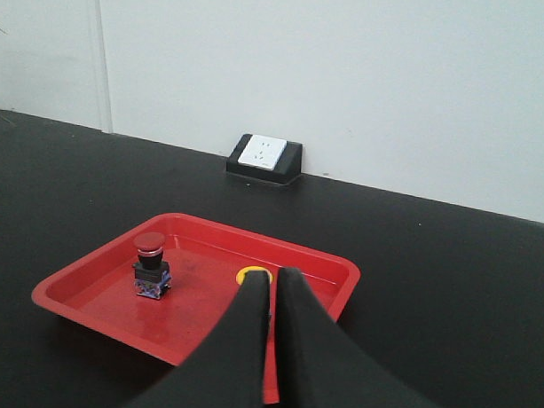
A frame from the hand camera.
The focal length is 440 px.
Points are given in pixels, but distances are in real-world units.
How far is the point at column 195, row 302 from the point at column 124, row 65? approximately 78 cm
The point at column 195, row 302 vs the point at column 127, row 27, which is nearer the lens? the point at column 195, row 302
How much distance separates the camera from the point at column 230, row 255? approximately 65 cm
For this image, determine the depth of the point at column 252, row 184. approximately 91 cm
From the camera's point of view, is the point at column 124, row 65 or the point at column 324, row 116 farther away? the point at column 124, row 65
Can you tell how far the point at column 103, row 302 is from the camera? approximately 54 cm
